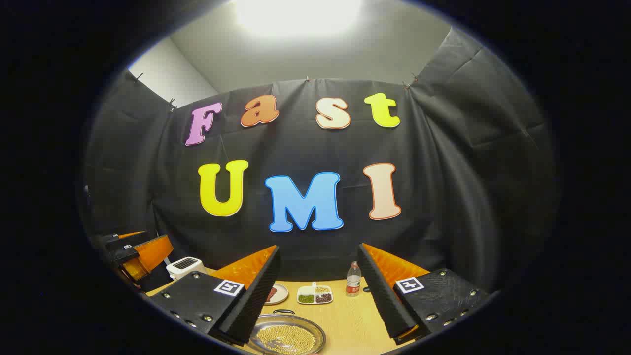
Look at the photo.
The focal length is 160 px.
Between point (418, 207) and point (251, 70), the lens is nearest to point (418, 207).
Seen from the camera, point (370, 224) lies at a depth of 685 mm.
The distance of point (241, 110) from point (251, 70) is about 1576 mm.
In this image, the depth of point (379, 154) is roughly 709 mm.
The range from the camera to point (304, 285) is 636 mm.
